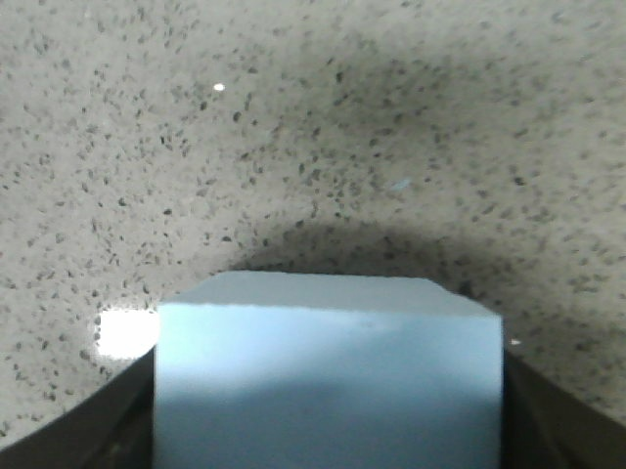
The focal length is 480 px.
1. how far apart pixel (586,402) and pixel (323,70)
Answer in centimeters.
12.4cm.
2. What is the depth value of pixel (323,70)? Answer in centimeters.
14.5cm.
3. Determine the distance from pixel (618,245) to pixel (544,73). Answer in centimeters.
5.5cm.
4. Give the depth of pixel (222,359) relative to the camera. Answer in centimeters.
8.3cm.
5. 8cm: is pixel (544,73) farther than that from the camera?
Yes.
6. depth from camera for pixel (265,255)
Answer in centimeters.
14.3cm.
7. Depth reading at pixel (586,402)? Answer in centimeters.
14.0cm.
